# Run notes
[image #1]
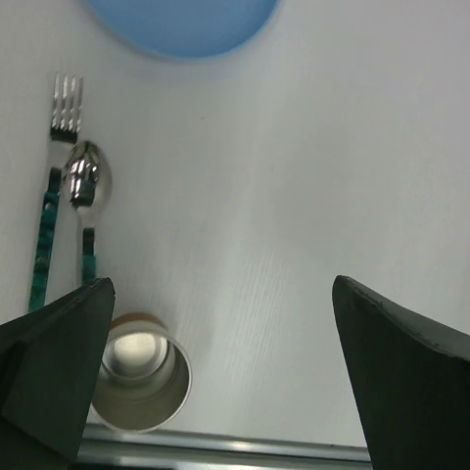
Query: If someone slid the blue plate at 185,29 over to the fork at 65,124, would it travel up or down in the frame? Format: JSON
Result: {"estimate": "down"}
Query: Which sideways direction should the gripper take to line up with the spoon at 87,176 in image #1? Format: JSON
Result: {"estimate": "left"}
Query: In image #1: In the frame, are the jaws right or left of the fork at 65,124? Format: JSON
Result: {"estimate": "right"}
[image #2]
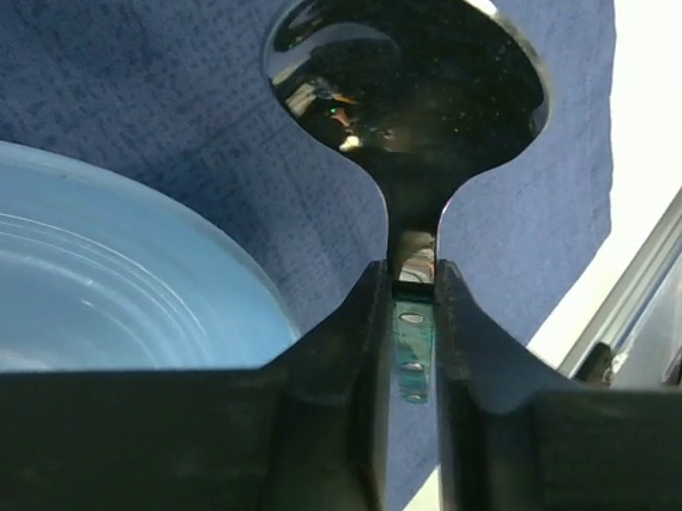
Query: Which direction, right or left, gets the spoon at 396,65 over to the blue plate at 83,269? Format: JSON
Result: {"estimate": "left"}
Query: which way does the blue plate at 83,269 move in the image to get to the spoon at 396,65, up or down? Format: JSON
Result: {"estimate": "up"}
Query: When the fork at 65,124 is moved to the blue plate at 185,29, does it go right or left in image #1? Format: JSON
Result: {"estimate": "right"}
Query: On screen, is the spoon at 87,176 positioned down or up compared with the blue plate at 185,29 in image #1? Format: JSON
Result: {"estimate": "down"}
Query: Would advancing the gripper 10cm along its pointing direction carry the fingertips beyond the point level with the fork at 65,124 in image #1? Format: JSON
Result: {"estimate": false}
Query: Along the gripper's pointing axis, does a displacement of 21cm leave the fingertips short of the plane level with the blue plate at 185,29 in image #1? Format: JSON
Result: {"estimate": true}
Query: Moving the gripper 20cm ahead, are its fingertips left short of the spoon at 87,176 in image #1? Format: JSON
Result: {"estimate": false}
